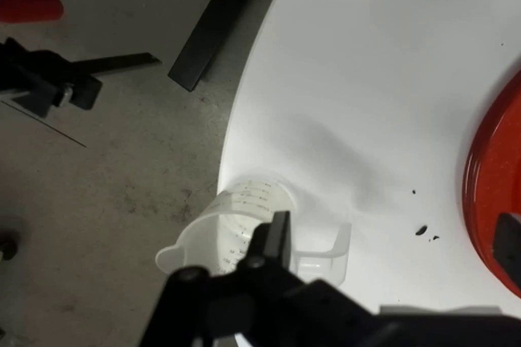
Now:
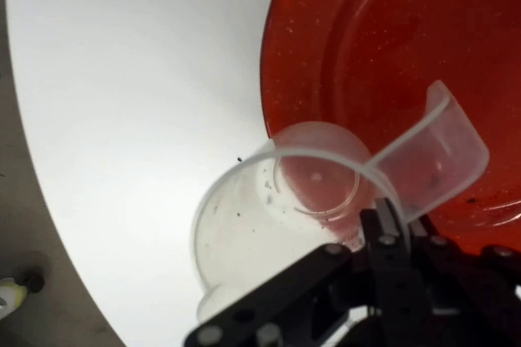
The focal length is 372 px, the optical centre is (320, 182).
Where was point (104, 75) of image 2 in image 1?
[325, 103]
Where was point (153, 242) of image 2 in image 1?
[302, 248]
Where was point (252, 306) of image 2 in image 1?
on the gripper
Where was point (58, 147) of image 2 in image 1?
[254, 152]
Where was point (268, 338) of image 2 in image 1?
on the gripper
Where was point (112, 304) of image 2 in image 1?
hidden
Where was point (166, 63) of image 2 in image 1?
[384, 105]
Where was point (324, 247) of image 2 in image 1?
on the gripper
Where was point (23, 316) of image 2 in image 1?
out of view
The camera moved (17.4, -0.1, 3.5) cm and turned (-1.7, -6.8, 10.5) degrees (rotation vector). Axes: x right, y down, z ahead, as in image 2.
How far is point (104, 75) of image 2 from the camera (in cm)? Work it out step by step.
In image 1: (325, 103)
Lens distortion: small
Corrected for the turn = (325, 103) rotated by (1.7, 6.8, -10.5) degrees = (354, 87)
Disparity in x = 354 - 104 = 250 px
Pixels from centre = 354 - 320 = 34 px
Depth = (focal length * move right - pixels from centre * move ahead) / disparity = (372 * 17.4 - 34 * 3.5) / 250 = (6472.8 - 119) / 250 = 6353.8 / 250 = 25.4 cm
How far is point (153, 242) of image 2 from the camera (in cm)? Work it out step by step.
In image 1: (302, 248)
Lens distortion: small
Corrected for the turn = (302, 248) rotated by (1.7, 6.8, -10.5) degrees = (357, 235)
Disparity in x = 357 - 153 = 204 px
Pixels from centre = 357 - 320 = 37 px
Depth = (focal length * move right - pixels from centre * move ahead) / disparity = (372 * 17.4 - 37 * 3.5) / 204 = (6472.8 - 129.5) / 204 = 6343.3 / 204 = 31.1 cm
